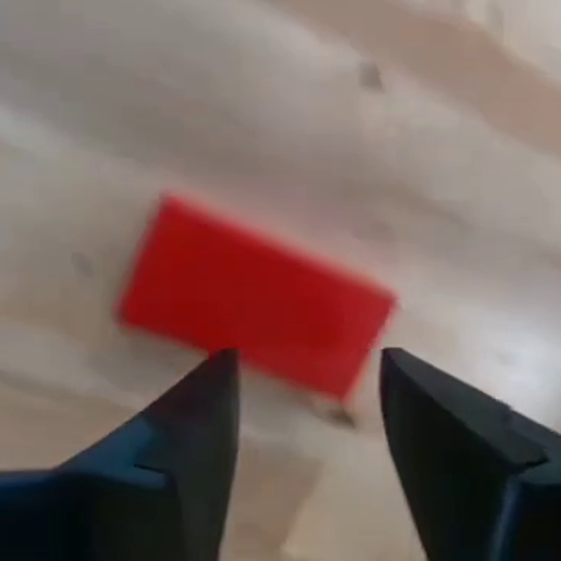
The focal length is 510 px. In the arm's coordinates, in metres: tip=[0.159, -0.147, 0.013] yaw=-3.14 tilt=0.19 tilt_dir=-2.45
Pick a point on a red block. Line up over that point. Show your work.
Red block: pixel (225, 290)
Going straight down, the gripper lands at: (293, 324)
Error right in the image ≈ -0.018 m
Error up in the image ≈ 0.011 m
Image right, in the arm's axes = (cos(yaw), sin(yaw)) = (cos(-3.14), sin(-3.14)) = (-1.000, -0.002)
Image up, in the arm's axes = (-sin(yaw), cos(yaw)) = (0.002, -1.000)
Move = error right × image right + error up × image up = -0.018 × (-1.000, -0.002) + 0.011 × (0.002, -1.000) = (0.018, -0.011) m
Goal = tip + move = (0.159, -0.147) + (0.018, -0.011) = (0.177, -0.158) m
Distance to move = √(0.018² + (-0.011)²) = 0.021 m
Already lined up (within 0.02 m)? 0.021 ≥ 0.02, so no
